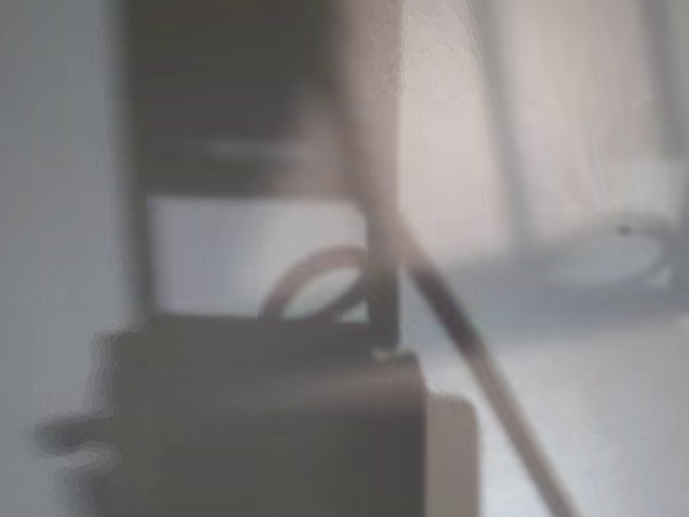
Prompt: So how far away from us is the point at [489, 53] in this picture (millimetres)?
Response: It's 119 millimetres away.

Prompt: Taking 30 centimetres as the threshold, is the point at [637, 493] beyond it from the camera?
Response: no

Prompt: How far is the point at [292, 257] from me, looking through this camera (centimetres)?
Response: Roughly 12.6 centimetres.

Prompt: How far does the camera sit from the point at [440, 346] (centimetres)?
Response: About 12.2 centimetres.

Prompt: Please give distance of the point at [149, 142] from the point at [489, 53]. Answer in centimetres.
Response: Somewhere around 7.1 centimetres.

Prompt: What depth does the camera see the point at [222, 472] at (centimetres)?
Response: Close to 12.9 centimetres.

